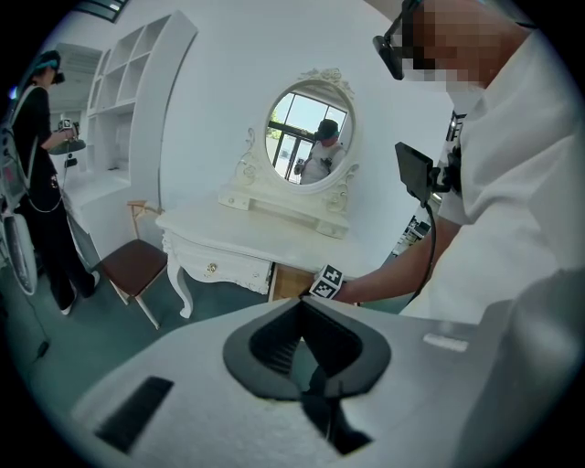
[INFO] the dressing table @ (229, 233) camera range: 0.505m
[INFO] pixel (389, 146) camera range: 0.633m
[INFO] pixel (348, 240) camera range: 0.801m
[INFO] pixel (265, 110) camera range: 0.559m
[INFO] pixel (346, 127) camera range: 0.624m
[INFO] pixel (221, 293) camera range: 0.999m
